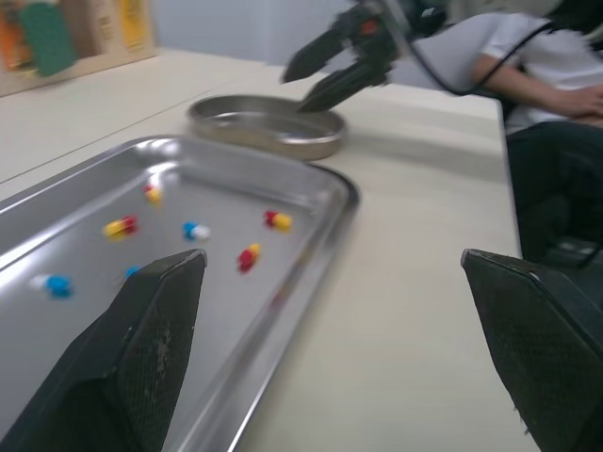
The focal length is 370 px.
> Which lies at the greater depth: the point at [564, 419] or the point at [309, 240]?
point at [309, 240]
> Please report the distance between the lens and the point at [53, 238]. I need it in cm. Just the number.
24.6
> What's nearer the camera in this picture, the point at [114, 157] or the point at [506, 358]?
point at [506, 358]
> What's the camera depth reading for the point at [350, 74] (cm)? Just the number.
33.2
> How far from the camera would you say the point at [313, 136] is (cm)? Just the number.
41.2
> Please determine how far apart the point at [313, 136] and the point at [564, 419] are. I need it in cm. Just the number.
37.5
